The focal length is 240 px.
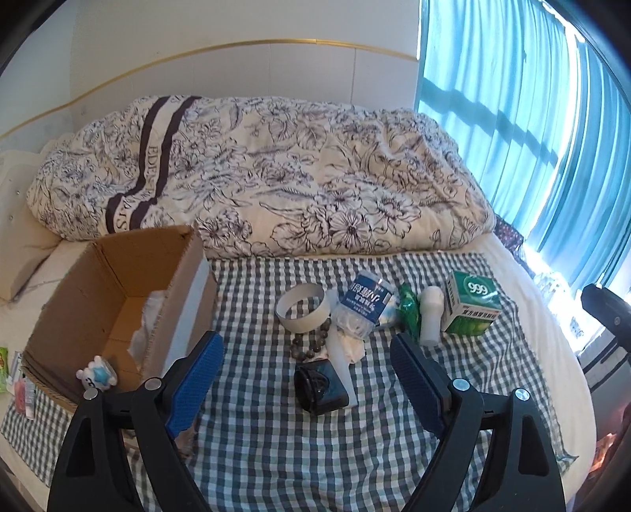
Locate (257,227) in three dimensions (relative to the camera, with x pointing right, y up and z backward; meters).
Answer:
(-0.094, 0.084, -0.460)

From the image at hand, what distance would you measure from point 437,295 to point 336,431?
0.26 meters

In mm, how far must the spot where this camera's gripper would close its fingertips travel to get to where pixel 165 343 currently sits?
149

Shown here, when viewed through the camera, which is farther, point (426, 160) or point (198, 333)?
point (426, 160)

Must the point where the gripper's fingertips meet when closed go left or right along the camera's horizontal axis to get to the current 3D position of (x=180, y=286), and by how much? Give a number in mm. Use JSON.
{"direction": "left", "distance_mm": 137}

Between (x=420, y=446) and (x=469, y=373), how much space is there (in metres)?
0.14

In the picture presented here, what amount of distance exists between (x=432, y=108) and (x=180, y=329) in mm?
1485

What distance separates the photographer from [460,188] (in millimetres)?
477

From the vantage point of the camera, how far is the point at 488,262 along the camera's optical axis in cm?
48.1

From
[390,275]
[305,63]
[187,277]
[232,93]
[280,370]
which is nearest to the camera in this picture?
[187,277]

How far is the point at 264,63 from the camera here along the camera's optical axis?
2.636 feet

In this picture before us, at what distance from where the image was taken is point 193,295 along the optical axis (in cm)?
27.5

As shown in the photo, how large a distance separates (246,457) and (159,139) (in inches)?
31.87

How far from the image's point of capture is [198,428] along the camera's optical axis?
23.6cm

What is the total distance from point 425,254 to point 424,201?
0.13 meters

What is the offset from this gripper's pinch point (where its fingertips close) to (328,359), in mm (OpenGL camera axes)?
(30, -81, -170)

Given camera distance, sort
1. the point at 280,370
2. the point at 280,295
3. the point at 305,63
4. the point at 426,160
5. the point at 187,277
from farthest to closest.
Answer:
the point at 305,63 → the point at 426,160 → the point at 280,295 → the point at 280,370 → the point at 187,277

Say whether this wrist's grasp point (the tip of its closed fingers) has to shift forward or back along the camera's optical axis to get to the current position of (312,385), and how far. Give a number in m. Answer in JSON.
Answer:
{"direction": "forward", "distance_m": 0.125}

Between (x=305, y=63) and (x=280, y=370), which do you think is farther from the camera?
(x=305, y=63)

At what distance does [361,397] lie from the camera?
0.933ft

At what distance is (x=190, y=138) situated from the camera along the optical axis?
0.59 meters

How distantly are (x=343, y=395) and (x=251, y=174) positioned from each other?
1.763 ft

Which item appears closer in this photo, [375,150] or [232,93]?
[375,150]

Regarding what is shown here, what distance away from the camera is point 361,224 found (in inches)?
18.63

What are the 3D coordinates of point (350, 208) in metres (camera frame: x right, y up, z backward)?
(0.091, 0.125, -0.478)

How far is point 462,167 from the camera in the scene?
1.961ft

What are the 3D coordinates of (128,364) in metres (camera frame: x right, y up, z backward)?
(-0.282, -0.151, -0.289)
